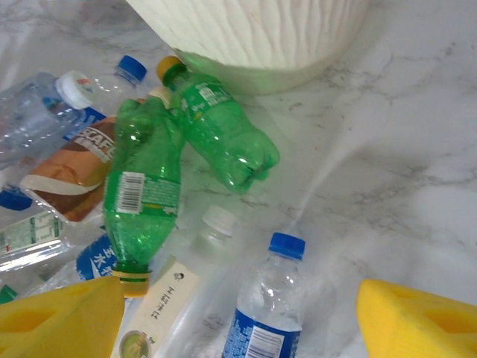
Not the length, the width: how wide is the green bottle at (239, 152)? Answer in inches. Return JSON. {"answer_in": 2.2}
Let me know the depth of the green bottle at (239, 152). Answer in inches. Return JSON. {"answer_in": 10.1}
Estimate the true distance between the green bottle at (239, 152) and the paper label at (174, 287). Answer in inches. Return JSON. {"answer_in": 5.0}
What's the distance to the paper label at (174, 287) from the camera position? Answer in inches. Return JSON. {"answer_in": 9.6}
